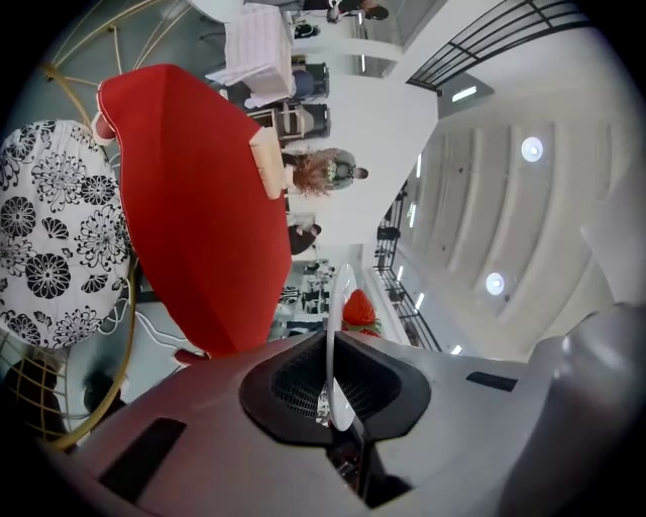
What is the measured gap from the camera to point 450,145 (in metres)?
3.828

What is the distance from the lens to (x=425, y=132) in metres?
2.534

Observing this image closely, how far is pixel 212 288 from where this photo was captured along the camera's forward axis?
0.248m

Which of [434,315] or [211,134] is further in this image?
[434,315]

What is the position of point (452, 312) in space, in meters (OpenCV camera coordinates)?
(3.858, 1.734, 3.786)

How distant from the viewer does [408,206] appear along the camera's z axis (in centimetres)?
521.1

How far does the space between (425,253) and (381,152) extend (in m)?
4.661

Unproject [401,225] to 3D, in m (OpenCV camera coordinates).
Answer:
(2.841, -1.194, 5.516)

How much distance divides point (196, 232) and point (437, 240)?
683.5 centimetres

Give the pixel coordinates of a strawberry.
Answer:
(358,307)

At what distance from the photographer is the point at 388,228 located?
5.211m

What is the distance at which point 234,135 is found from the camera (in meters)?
0.278

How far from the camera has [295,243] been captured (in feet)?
9.361

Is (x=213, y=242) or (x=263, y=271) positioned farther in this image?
(x=263, y=271)

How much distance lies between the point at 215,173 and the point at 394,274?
648.5cm

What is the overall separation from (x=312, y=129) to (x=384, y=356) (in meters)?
2.976

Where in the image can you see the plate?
[338,313]

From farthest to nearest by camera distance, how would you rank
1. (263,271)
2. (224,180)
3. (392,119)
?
(392,119) > (263,271) > (224,180)

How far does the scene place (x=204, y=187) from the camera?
21.7 cm
